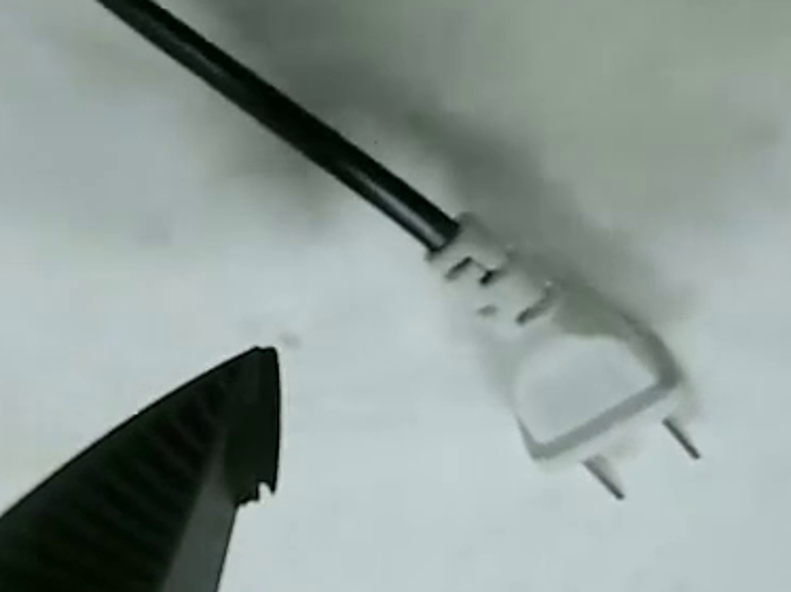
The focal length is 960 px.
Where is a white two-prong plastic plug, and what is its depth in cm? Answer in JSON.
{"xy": [591, 381], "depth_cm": 15.1}
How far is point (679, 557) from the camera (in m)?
0.167
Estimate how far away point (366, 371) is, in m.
0.151
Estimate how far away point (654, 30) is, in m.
0.126
